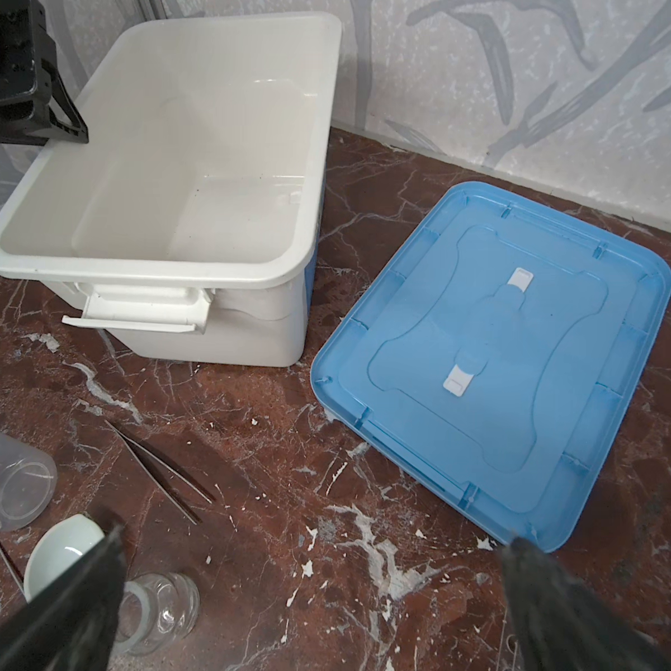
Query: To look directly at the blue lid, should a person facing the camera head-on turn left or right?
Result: left
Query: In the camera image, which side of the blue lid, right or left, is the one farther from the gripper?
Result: right
